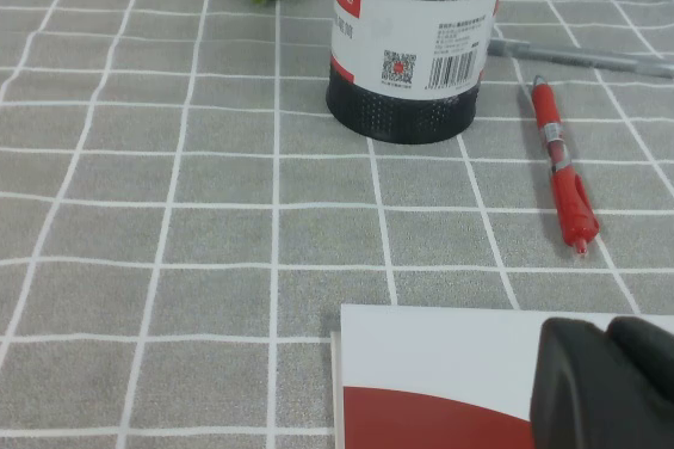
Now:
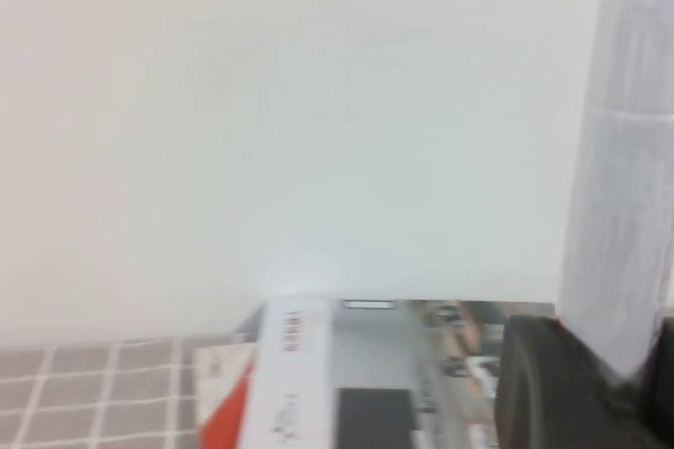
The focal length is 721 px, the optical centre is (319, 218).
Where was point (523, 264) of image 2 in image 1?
out of view
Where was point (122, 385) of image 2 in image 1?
out of view
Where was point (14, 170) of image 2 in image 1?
out of view
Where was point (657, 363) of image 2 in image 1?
on the gripper
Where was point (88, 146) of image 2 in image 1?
out of view
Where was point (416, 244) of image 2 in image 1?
out of view
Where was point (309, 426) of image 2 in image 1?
out of view
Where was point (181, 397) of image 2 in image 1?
out of view
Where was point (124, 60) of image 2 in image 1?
out of view
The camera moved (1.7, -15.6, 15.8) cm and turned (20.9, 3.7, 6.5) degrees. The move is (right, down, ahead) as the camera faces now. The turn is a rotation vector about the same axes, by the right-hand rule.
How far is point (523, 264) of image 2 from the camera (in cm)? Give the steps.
In image 1: out of view, so can't triangulate
Depth by eye ≈ 58.3 cm
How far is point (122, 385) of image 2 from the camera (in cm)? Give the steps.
In image 1: out of view, so can't triangulate
Depth by eye ≈ 54.0 cm
